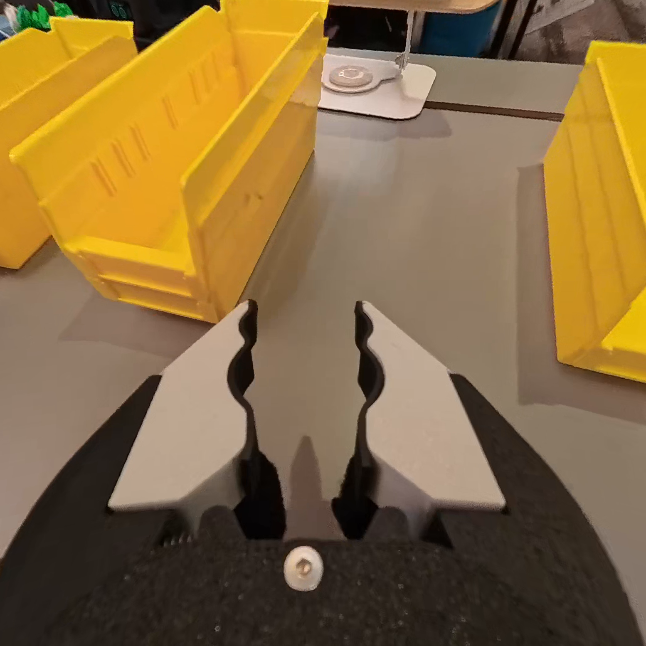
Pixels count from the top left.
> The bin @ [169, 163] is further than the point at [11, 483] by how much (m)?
0.092
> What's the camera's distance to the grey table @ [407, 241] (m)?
0.323
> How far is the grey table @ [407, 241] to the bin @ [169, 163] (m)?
0.223
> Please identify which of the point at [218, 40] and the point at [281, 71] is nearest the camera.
point at [281, 71]
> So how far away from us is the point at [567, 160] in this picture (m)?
0.319
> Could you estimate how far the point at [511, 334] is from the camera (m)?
0.264
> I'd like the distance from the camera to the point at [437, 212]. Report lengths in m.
0.347
